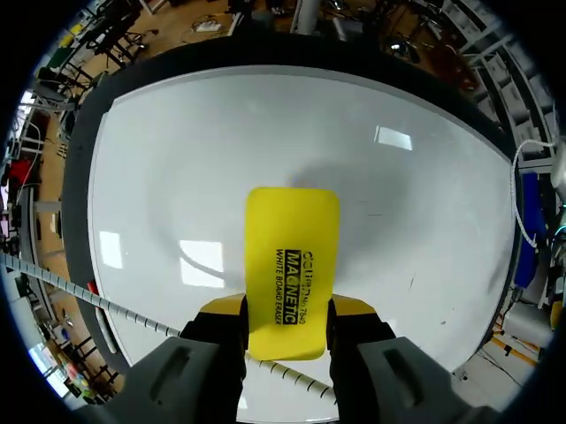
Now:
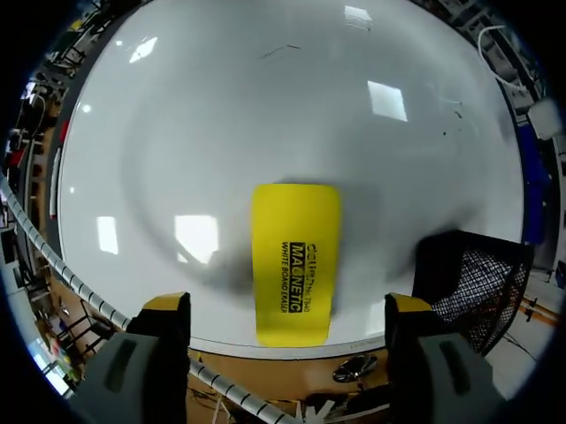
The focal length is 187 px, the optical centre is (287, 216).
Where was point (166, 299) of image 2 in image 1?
on the gripper
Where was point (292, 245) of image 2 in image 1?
moved
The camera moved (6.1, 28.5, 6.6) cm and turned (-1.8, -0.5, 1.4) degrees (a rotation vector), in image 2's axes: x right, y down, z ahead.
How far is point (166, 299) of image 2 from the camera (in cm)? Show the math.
In image 1: it moves with the camera, so can't triangulate
Depth ~ 7.3 cm
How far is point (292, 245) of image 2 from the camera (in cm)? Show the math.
In image 1: it moved, so can't triangulate
Depth ~ 10.2 cm
